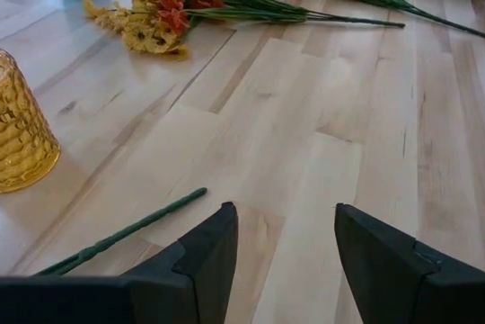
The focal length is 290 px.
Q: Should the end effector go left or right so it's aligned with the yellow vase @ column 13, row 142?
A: left
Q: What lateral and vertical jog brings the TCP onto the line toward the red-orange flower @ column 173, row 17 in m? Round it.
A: 0.11 to the left and 0.10 up
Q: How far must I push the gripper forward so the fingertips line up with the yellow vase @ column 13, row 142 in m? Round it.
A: 0.08
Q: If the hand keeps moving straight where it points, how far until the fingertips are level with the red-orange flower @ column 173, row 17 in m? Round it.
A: 0.26
